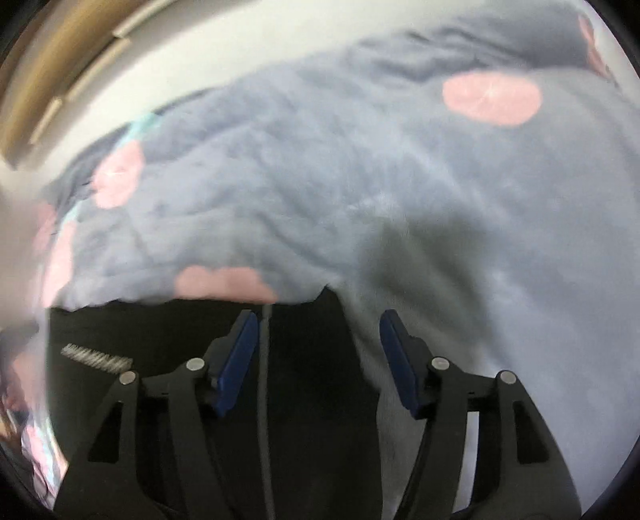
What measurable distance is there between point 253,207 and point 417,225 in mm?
187

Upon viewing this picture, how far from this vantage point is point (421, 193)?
8.68 inches

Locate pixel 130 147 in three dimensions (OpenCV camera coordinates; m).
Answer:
(-0.484, -0.284, 0.446)

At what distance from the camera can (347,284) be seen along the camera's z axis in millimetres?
220

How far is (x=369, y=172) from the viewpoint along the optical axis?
25.1 cm

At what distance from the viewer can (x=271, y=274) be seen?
247 mm

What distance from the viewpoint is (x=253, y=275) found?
0.25 m

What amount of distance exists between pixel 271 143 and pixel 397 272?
0.808ft

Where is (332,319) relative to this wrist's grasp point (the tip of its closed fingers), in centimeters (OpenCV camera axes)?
(1.2, 1.9, 8.4)

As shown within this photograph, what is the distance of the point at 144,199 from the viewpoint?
0.38 m

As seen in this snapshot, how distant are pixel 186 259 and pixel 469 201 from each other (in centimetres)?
33.4

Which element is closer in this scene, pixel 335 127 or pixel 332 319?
pixel 332 319

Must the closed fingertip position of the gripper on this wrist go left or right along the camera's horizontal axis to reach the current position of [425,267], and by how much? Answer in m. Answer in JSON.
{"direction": "right", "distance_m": 0.092}

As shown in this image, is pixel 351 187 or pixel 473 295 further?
pixel 351 187

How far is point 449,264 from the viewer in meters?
0.19

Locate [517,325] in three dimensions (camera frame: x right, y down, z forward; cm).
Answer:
(16.4, 5.6, 14.7)

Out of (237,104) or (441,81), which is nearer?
(441,81)

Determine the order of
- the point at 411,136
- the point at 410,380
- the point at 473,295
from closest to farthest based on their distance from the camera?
1. the point at 410,380
2. the point at 473,295
3. the point at 411,136

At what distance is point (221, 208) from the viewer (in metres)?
0.30

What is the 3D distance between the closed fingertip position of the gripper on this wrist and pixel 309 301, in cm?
9.6

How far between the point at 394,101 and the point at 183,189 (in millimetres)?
347

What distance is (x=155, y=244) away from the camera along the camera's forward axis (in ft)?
1.05

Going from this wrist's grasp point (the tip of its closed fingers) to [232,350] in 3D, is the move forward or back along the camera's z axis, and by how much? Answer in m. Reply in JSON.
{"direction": "back", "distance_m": 0.044}

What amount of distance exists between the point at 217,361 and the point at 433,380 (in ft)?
0.25

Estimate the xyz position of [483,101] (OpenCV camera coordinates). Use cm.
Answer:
(20.8, -19.7, 20.9)

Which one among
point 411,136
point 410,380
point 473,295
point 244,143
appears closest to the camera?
point 410,380

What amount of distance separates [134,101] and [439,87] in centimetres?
72.4
